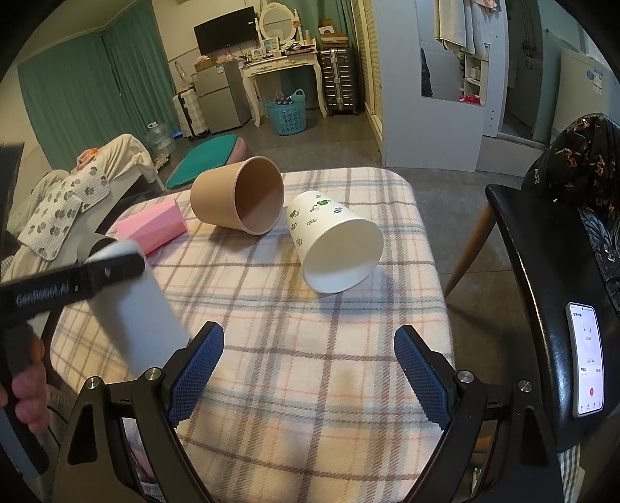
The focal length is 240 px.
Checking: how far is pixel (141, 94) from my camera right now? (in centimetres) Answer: Looks like 212.5 centimetres.
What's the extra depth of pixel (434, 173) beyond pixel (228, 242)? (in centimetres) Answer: 89.9 centimetres, approximately.
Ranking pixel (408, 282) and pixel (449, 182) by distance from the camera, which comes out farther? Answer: Pixel (449, 182), it's more distant.
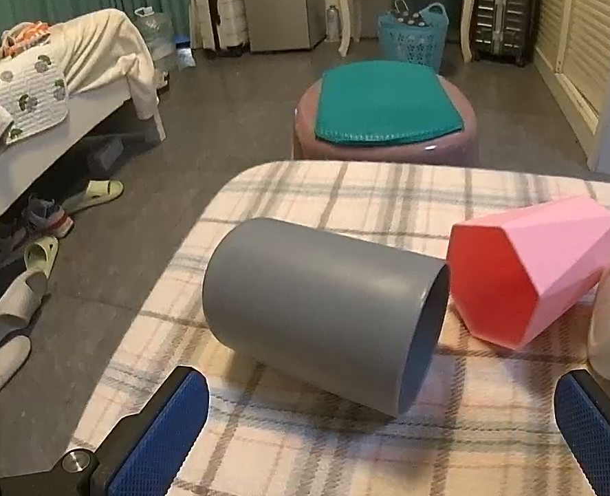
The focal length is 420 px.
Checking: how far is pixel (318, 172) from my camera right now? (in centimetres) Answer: Looks like 34.8 centimetres.
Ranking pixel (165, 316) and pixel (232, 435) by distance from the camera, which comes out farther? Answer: Pixel (165, 316), it's more distant.
